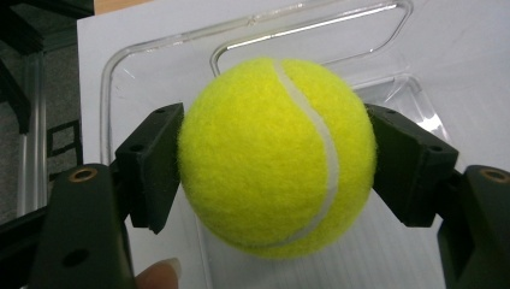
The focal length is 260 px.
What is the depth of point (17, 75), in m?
1.042
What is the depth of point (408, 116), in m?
0.153
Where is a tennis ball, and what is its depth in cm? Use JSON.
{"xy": [277, 140], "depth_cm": 7.4}
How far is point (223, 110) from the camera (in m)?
0.081
